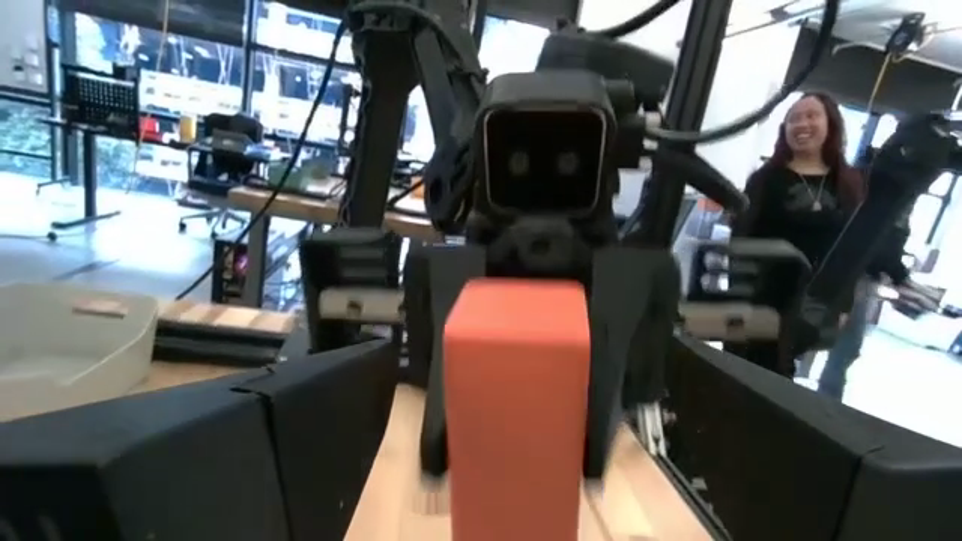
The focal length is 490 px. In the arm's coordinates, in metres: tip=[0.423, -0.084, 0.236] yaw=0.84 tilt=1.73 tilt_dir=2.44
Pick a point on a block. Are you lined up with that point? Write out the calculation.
Block: pixel (514, 394)
Where the gripper would land, going straight down: (531, 359)
Gap right in the picture ≈ -0.002 m
Gap up in the picture ≈ -0.006 m
Picture right, in the arm's axes = (cos(yaw), sin(yaw)) = (cos(0.84), sin(0.84)) = (0.667, 0.745)
Picture up, in the arm's axes = (-sin(yaw), cos(yaw)) = (-0.745, 0.667)
Move = gap right × picture right + gap up × picture up = -0.002 × (0.667, 0.745) + (-0.006) × (-0.745, 0.667) = (0.003, -0.005) m
Target = tip + move = (0.423, -0.084) + (0.003, -0.005) = (0.426, -0.089) m
Distance to move = √(0.003² + (-0.005)²) = 0.006 m
Lined up (within 0.02 m)? 0.006 < 0.02, so yes
